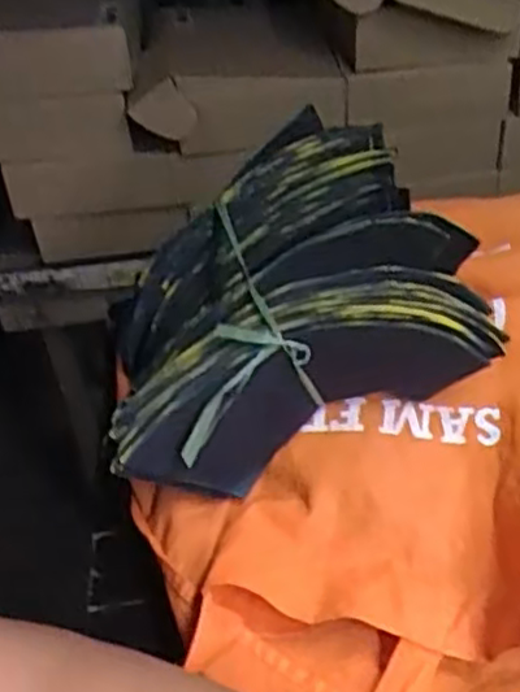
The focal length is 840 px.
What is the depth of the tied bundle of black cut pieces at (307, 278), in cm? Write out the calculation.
Endpoints: (115, 475), (425, 213)
Real size ≈ 22.7 cm
Apparent size = √((425 − 115)² + (475 − 213)²) = 406 px
Depth = focal length × real size / apparent size = 840 × 22.7 / 406 = 47.0 cm
